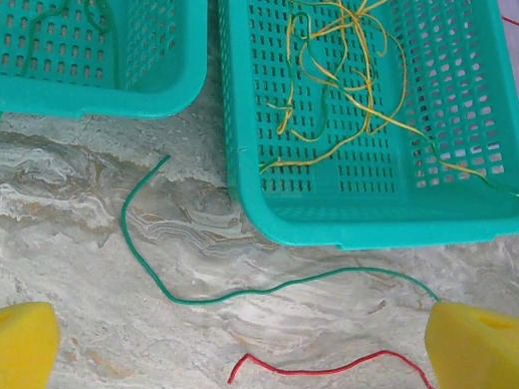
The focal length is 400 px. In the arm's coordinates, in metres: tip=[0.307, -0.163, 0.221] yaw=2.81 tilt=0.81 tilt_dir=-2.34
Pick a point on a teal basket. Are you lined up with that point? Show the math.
Teal basket: at (381, 193)
Going straight down, the gripper lands at: (122, 299)
Offset right in the image: about 0.238 m
Offset up in the image: about 0.096 m
Image right, in the arm's axes = (cos(yaw), sin(yaw)) = (cos(2.81), sin(2.81)) = (-0.946, 0.326)
Image up, in the arm's axes = (-sin(yaw), cos(yaw)) = (-0.326, -0.946)
Move = offset right * image right + offset up * image up = 0.238 * (-0.946, 0.326) + 0.096 * (-0.326, -0.946) = (-0.256, -0.013) m
Target = tip + move = (0.307, -0.163) + (-0.256, -0.013) = (0.051, -0.176) m
Length of the move = sqrt((-0.256)^2 + (-0.013)^2) = 0.256 m
Lined up (within 0.02 m)? 0.256 >= 0.02, so no
